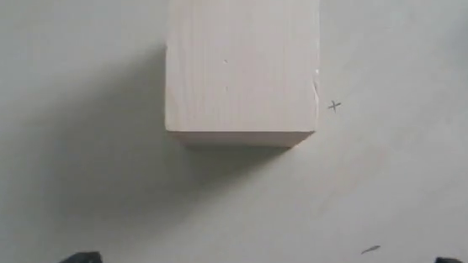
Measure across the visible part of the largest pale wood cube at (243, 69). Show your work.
Real size ≈ 8.0 cm
Edge pixels: (166, 69), (318, 69)
Size in the image = 318 − 166 = 152 px
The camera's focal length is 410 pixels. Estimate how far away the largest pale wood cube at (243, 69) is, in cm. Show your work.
Depth = focal length × real size / size in the image = 410 × 8.0 / 152 = 21.6 cm
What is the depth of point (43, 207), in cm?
28.0
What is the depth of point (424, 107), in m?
0.31
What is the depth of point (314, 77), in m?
0.22
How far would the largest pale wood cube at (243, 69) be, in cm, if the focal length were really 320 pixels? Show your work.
Depth = focal length × real size / size in the image = 320 × 8.0 / 152 = 16.8 cm
